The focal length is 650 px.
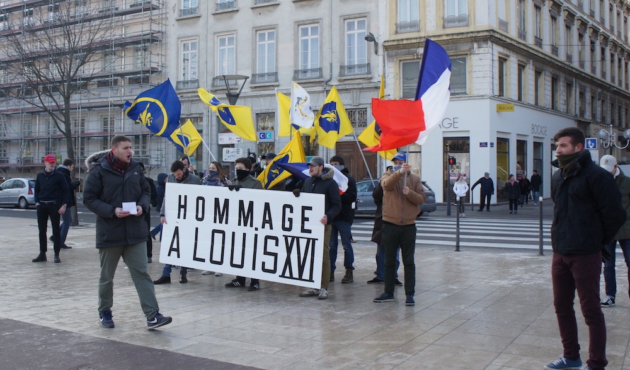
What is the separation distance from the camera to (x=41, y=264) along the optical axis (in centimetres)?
1105

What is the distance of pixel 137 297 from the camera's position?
7.99 metres

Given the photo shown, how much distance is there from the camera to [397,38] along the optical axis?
98.2 ft

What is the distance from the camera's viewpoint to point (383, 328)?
21.2ft

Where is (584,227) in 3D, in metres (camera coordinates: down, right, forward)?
(0.33, 2.07, 4.99)

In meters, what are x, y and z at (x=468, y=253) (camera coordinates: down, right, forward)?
(1.32, 2.97, 12.56)

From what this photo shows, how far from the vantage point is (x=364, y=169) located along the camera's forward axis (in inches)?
1222

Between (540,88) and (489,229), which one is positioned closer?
(489,229)

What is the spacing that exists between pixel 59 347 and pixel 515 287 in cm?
573

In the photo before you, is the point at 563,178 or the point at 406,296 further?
the point at 406,296

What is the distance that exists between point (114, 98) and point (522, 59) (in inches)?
908

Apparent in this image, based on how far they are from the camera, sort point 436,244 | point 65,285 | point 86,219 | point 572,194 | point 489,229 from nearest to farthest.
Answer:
1. point 572,194
2. point 65,285
3. point 436,244
4. point 489,229
5. point 86,219

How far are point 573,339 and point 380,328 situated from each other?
77.3 inches

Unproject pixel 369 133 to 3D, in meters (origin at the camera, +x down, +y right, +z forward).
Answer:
(-1.11, 1.18, 14.10)

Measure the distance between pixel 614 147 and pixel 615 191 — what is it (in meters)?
45.7

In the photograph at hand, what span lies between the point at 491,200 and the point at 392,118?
23.6m

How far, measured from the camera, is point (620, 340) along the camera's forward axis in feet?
19.5

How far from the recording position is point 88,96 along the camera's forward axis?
38938 millimetres

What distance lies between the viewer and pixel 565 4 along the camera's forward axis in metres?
37.2

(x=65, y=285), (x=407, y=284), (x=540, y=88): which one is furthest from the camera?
(x=540, y=88)

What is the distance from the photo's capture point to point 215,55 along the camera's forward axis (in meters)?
35.2

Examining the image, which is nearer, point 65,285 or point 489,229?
point 65,285

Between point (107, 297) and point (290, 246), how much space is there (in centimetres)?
248
